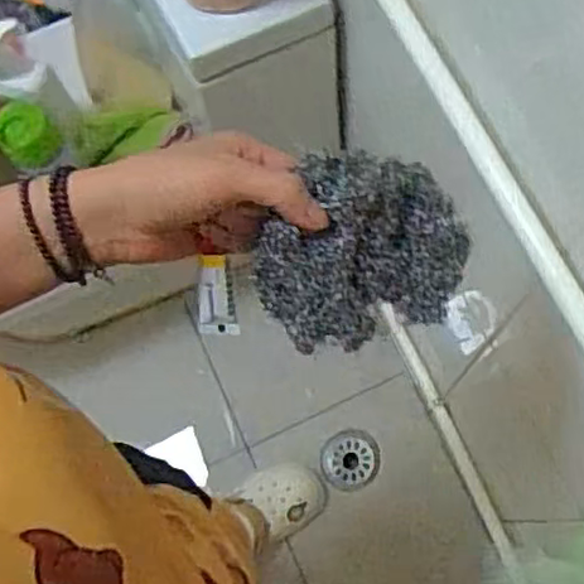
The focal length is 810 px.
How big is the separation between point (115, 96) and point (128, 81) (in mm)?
28

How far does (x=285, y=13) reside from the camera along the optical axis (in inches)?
30.94

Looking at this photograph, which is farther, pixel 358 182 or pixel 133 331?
pixel 133 331

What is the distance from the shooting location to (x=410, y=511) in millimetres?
1341

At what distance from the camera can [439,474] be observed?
52.80 inches

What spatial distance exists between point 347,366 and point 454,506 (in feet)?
0.94

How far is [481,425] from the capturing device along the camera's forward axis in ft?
3.83

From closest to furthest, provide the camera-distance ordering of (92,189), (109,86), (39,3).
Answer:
(92,189)
(109,86)
(39,3)

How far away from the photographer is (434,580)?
4.282 feet

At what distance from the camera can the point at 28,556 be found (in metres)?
0.27

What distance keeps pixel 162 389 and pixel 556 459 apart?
0.66 meters

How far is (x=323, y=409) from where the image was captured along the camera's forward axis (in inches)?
54.92

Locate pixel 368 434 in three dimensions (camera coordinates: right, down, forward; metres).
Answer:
(0.131, 0.240, 1.381)

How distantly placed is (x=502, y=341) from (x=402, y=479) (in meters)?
0.34

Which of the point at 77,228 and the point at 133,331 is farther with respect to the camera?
the point at 133,331

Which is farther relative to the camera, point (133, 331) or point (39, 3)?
point (133, 331)

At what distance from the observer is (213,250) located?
1.496 feet

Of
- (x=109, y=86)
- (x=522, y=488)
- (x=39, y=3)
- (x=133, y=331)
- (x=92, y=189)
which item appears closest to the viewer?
(x=92, y=189)

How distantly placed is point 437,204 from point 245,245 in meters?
0.11

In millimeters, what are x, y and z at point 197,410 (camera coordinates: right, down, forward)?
(-159, 200, 1412)

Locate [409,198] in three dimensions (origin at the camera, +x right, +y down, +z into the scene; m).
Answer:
(0.065, -0.052, 0.447)

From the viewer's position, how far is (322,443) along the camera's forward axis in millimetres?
1393

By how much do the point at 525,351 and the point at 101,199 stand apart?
850mm
